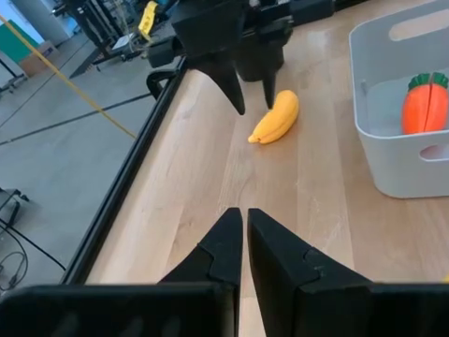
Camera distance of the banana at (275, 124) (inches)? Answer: 14.9 inches
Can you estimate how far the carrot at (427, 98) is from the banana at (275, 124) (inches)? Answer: 6.2 inches
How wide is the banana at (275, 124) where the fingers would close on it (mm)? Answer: 33 millimeters
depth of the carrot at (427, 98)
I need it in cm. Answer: 27.6 centimeters
